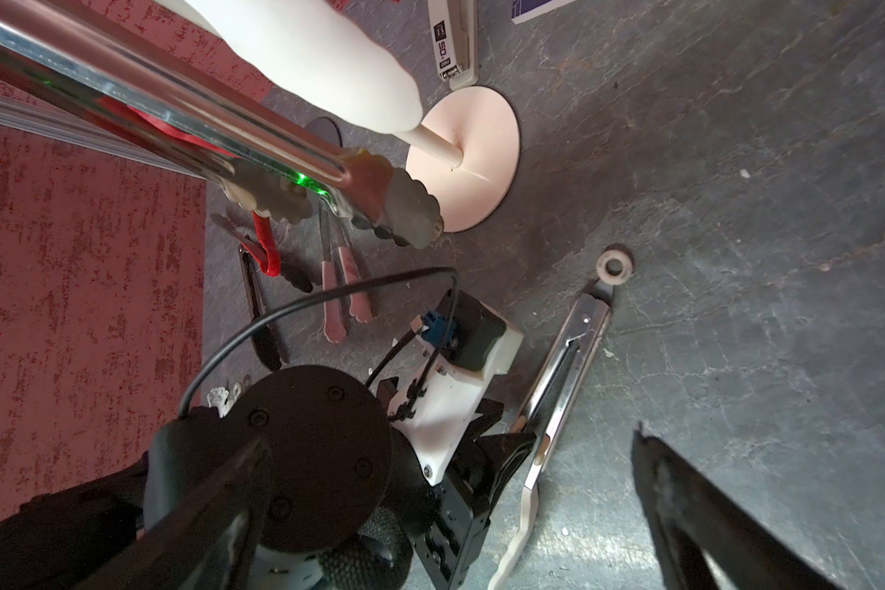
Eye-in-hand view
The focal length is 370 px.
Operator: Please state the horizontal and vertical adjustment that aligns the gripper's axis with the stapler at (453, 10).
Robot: 0.1 inches to the right, then 4.9 inches up
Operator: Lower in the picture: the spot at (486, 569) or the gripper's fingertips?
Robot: the spot at (486, 569)
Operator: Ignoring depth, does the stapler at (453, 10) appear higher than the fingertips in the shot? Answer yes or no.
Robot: yes
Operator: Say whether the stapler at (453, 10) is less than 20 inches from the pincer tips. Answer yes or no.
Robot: yes
